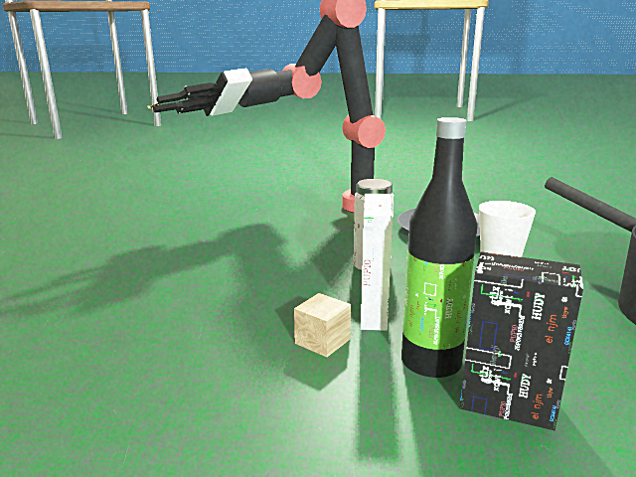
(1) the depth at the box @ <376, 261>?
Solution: About 71.3cm
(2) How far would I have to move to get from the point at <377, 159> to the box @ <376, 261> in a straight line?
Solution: About 98.1cm
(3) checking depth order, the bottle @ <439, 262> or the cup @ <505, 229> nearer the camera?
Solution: The bottle
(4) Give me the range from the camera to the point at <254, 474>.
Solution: About 51.7cm
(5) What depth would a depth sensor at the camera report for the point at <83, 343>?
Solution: About 72.8cm
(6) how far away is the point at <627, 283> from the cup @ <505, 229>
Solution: About 19.4cm
